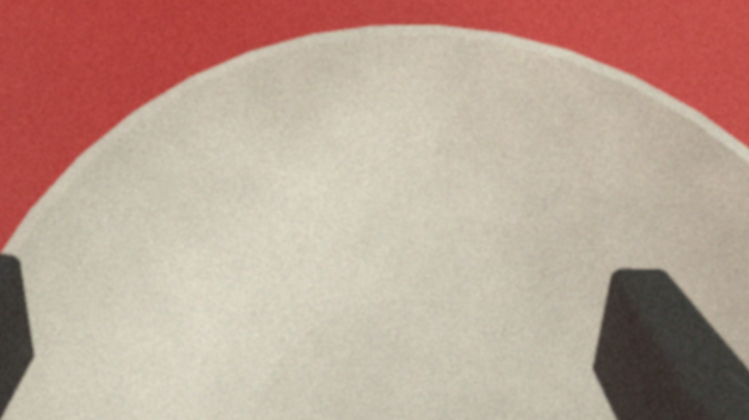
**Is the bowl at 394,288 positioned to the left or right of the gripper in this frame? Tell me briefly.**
It's right for the bowl at 394,288.

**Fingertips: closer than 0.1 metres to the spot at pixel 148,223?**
yes

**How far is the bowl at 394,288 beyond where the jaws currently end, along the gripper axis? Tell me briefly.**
That'd be 0.071 metres.

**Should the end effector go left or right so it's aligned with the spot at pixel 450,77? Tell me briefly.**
Right, I think.

